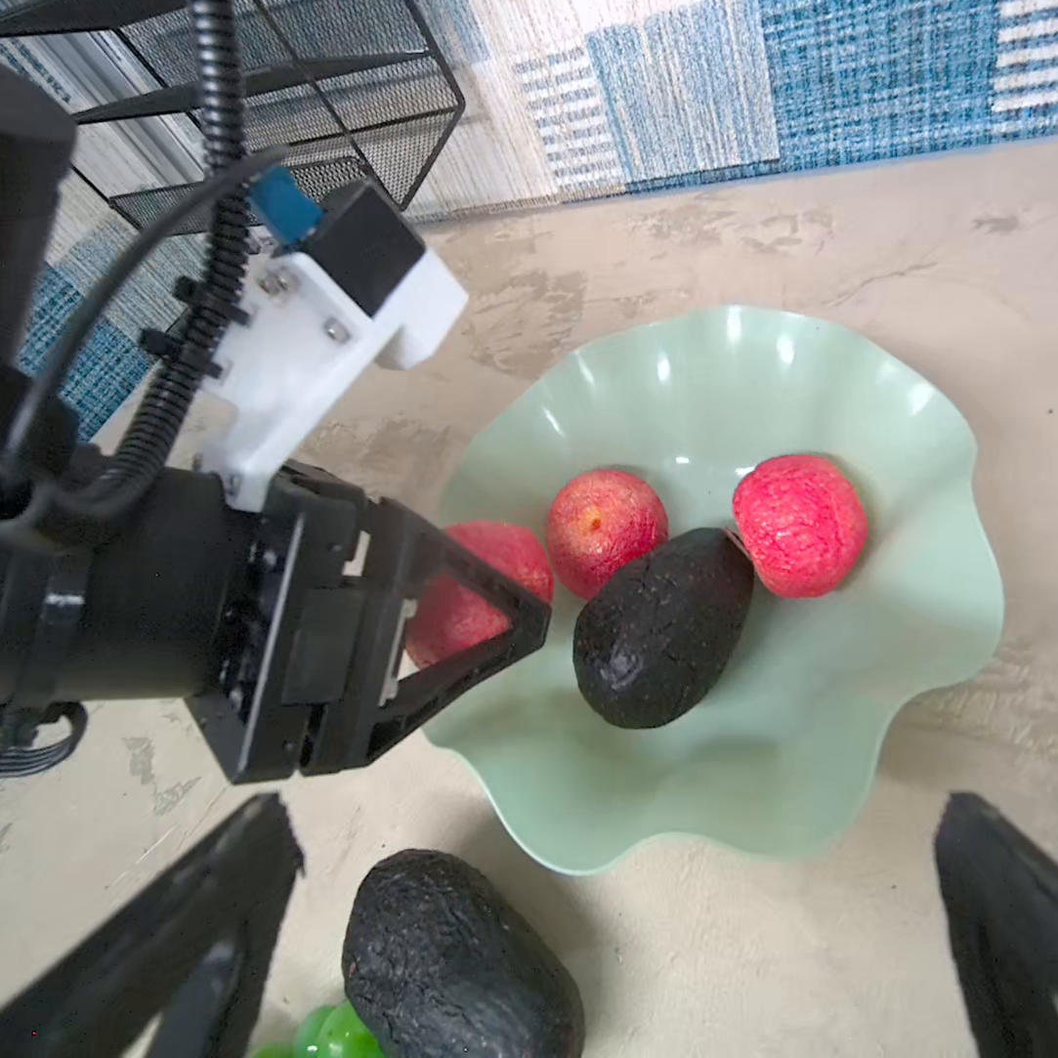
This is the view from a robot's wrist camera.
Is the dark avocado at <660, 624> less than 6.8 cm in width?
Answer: yes
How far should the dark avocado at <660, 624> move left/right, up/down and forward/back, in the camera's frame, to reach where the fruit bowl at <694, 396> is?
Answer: 2.3 cm right, then 8.5 cm up, then 9.3 cm forward
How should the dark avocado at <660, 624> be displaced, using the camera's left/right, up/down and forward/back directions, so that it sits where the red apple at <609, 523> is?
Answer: 1.9 cm left, then 3.0 cm up, then 4.9 cm forward
